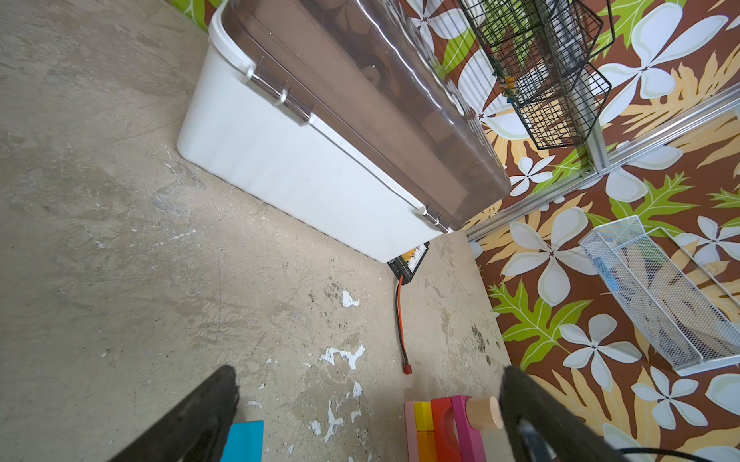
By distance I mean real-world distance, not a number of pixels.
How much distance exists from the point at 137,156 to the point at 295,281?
18.2 cm

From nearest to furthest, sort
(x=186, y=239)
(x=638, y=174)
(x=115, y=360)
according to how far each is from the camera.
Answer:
(x=115, y=360) → (x=186, y=239) → (x=638, y=174)

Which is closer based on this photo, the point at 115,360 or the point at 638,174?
the point at 115,360

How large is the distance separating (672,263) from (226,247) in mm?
853

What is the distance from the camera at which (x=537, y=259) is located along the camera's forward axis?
2.566 ft

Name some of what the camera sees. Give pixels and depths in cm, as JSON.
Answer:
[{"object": "plain tan cylinder", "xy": [483, 413], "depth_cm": 29.4}]

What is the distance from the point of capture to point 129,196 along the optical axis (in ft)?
0.726

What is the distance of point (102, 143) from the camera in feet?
0.737

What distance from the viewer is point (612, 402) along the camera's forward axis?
22.84 inches

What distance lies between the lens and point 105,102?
24.0 cm

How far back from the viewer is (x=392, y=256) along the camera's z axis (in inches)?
16.45

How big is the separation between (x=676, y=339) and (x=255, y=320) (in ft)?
2.369

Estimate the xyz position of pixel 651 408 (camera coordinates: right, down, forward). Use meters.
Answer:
(0.563, 0.332, 0.540)

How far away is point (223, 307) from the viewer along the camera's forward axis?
0.781 ft

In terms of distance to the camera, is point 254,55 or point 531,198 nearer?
point 254,55

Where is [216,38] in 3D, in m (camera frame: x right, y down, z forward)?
(-0.106, -0.124, 0.184)

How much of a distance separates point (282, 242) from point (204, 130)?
13.2 centimetres

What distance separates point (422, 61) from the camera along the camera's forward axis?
22.3cm
